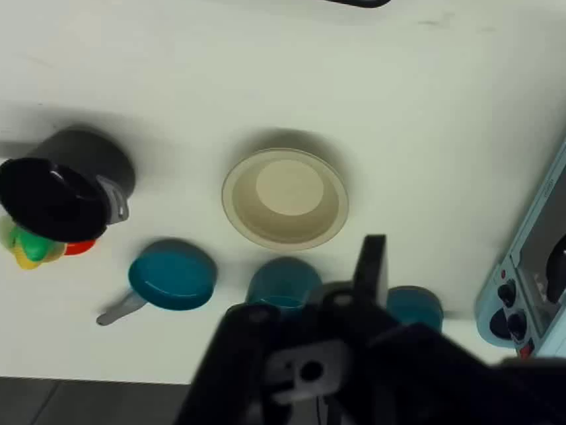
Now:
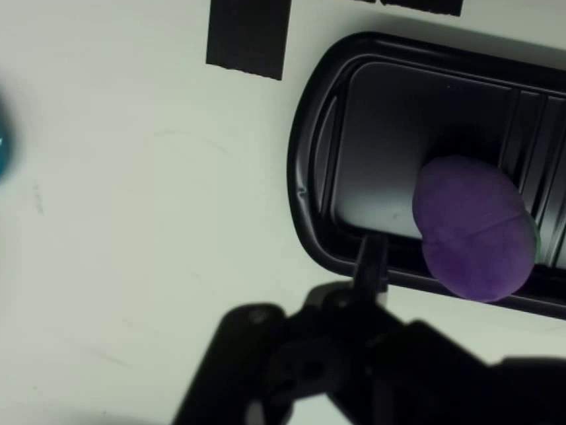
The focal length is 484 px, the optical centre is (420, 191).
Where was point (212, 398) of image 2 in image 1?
on the gripper
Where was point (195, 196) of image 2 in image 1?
out of view
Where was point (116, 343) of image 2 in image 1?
[35, 46]
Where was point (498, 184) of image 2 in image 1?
out of view
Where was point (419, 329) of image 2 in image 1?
on the gripper
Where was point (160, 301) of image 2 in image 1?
[61, 9]
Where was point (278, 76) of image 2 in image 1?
out of view
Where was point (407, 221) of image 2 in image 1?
out of view
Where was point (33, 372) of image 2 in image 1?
out of view
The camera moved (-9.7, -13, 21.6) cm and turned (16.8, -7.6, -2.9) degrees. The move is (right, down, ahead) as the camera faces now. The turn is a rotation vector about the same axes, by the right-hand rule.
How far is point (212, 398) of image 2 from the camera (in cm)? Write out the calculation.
Match in image 1: it moves with the camera, so can't triangulate
Depth ~ 8.5 cm
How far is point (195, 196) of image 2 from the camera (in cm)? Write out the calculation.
Match in image 1: out of view, so can't triangulate
Depth ~ 34.6 cm
